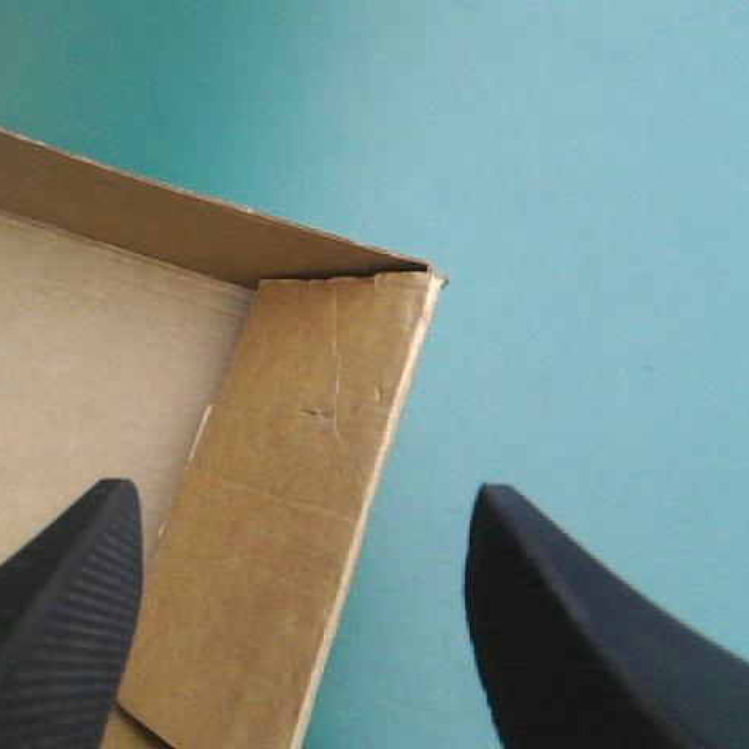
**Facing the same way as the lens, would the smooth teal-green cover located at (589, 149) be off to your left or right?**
right

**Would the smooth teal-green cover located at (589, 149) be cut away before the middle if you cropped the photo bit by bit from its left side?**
no

